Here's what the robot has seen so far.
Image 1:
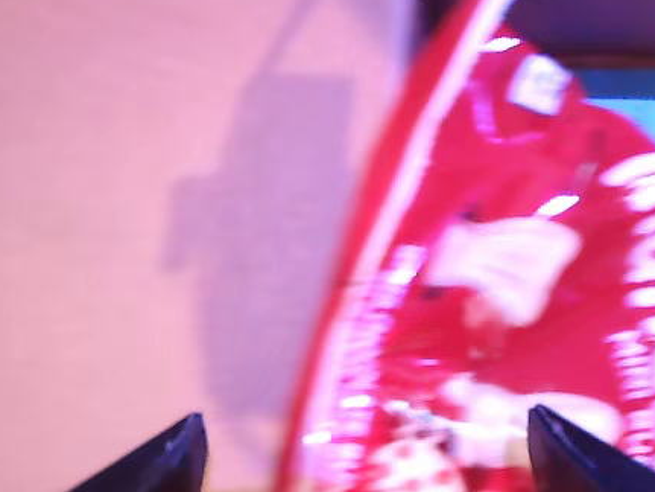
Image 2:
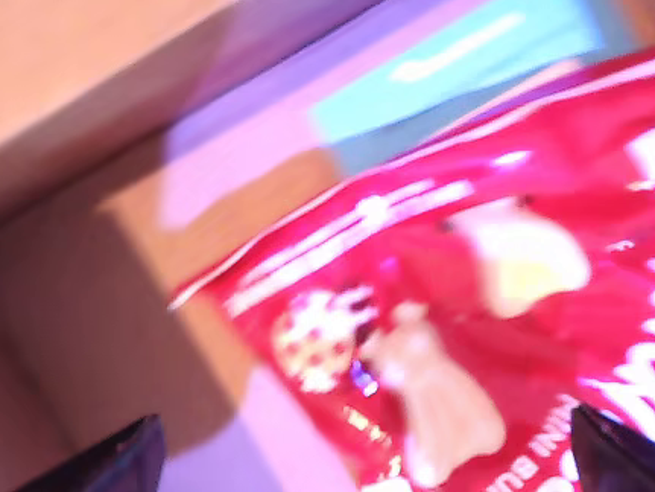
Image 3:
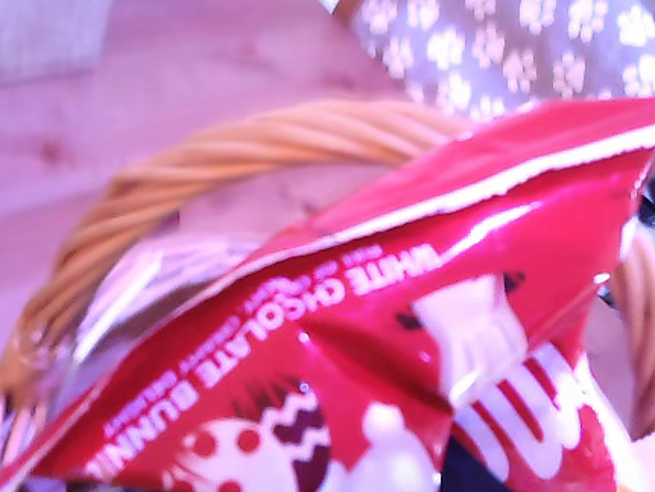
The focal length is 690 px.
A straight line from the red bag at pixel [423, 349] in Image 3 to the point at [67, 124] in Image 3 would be 42 centimetres long.
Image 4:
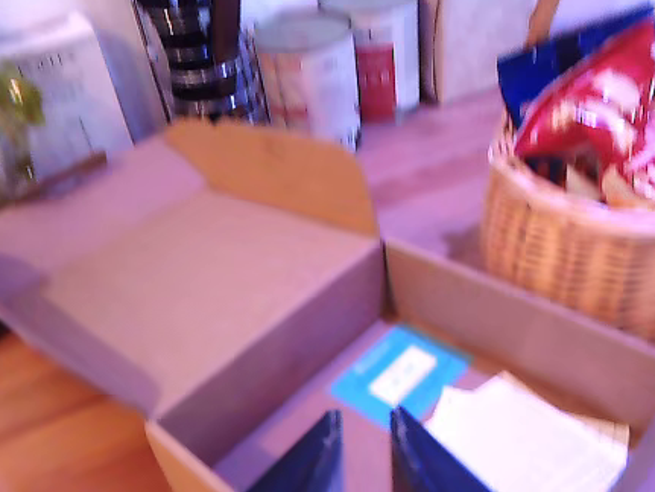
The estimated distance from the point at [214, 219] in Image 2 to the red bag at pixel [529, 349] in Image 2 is 9 centimetres.
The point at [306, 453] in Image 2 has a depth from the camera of 19 centimetres.
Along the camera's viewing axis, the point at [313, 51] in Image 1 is 16 centimetres out.
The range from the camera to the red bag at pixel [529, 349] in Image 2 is 15 centimetres.
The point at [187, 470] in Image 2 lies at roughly 19 centimetres from the camera.
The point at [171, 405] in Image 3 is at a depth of 9 centimetres.
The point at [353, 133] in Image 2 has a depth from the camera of 18 centimetres.
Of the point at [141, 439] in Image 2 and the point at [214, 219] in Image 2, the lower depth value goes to the point at [141, 439] in Image 2.
